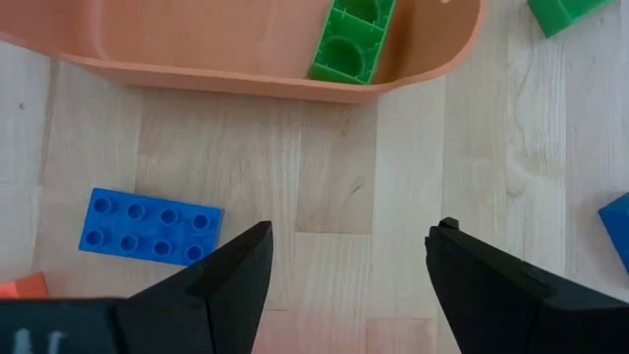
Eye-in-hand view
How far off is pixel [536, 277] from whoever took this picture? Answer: 6.6 centimetres
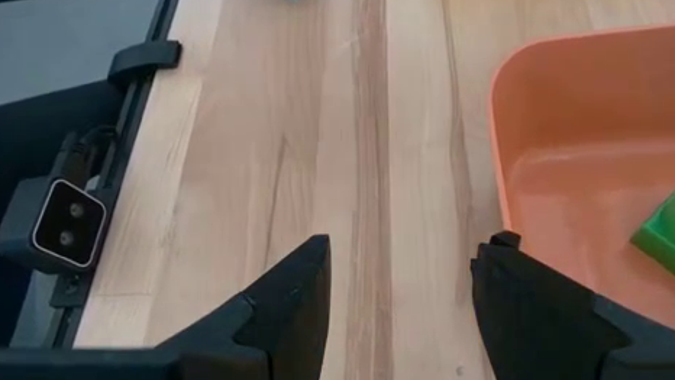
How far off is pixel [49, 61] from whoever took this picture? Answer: 185.0 centimetres
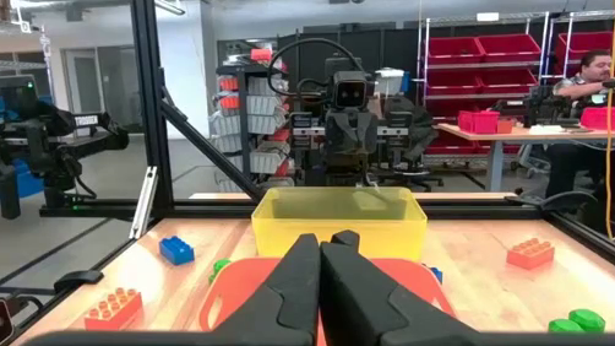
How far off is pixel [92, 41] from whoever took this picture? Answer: 451.1 centimetres
